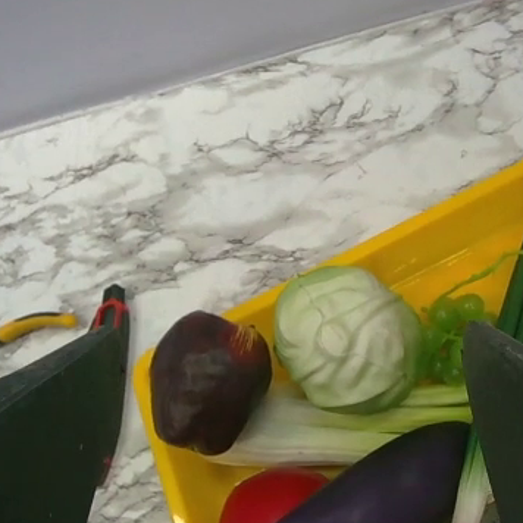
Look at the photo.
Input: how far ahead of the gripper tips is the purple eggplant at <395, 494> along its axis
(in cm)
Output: 2.1 cm
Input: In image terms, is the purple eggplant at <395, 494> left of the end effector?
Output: no
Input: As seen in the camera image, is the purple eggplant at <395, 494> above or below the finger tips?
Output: below
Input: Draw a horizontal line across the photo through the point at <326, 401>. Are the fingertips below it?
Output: no
